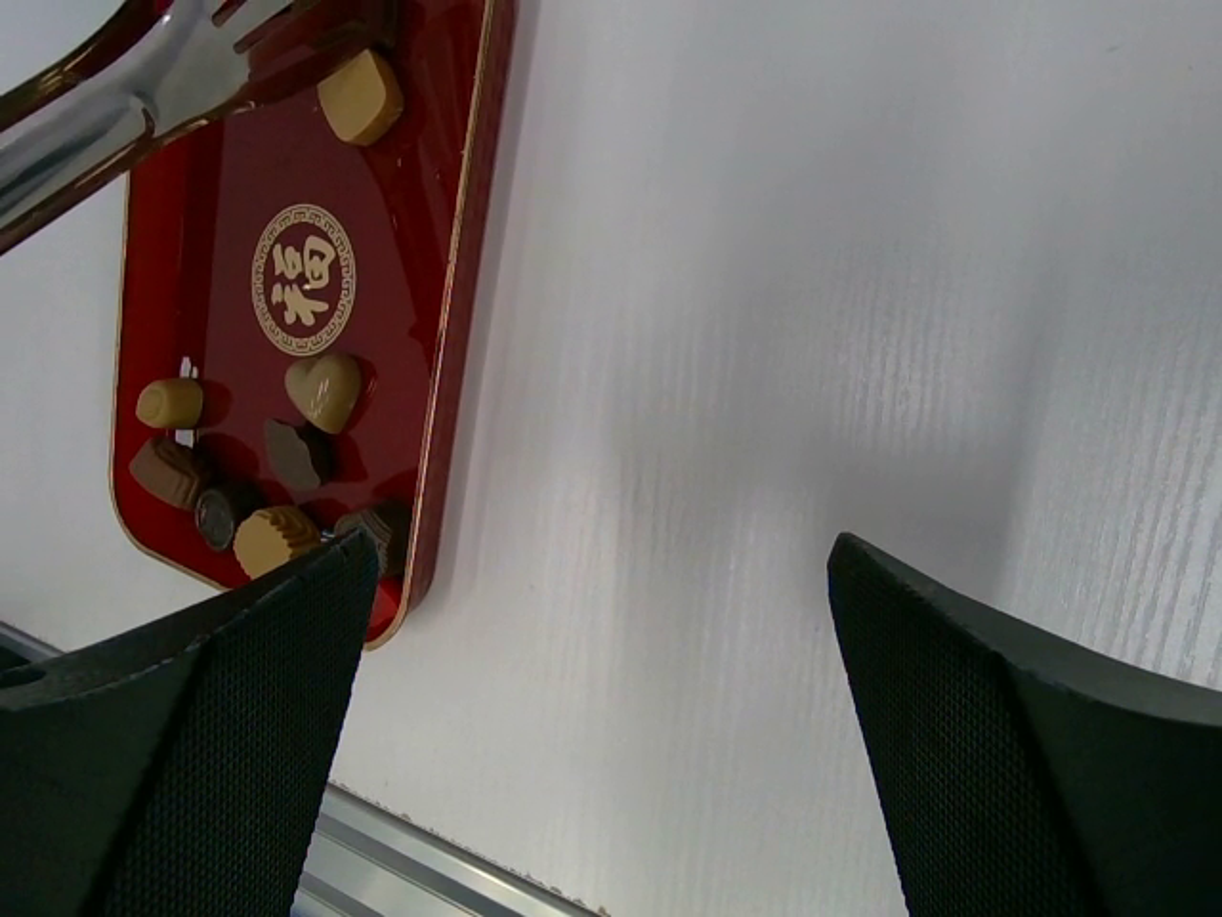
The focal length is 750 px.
Prompt: Measured horizontally, which side edge of the photo is a shorter distance from the red tray located at 396,209: left or right?
Response: Left.

Prompt: In which direction, left or right, would the red tray located at 396,209 travel across the frame if it were brought toward the middle?
Response: Right.

